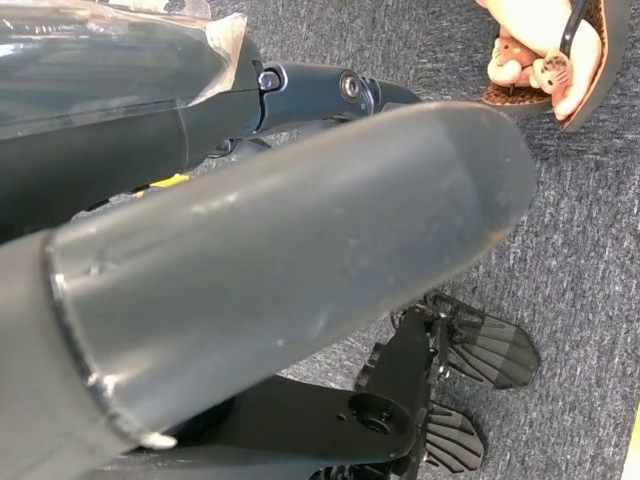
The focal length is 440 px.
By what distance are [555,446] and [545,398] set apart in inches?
2.86

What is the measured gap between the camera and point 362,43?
0.831m

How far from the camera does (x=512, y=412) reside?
0.682 m

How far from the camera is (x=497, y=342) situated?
673 millimetres

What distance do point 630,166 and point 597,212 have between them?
7.3 cm

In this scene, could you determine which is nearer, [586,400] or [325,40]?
[586,400]

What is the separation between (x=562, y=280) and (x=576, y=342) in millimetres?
93

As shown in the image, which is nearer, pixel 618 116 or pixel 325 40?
pixel 618 116

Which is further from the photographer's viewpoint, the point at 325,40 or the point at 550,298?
the point at 325,40

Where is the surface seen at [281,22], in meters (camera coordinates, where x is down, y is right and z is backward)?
(-0.480, -0.085, -0.957)

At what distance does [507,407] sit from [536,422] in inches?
1.79

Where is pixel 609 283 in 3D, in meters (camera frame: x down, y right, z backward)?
(0.061, 0.408, -0.598)

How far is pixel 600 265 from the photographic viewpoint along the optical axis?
0.604 meters

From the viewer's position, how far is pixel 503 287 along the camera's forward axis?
684 mm

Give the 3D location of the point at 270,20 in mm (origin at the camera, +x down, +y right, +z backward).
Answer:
(-494, -111, -977)

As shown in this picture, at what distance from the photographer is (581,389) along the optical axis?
0.621 m

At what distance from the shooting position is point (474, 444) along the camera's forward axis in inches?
27.68

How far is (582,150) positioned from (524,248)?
0.534ft

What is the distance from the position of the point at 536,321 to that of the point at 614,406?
0.494 feet

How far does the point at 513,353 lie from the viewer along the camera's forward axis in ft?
2.171

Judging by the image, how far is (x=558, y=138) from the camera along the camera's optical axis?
2.073 feet
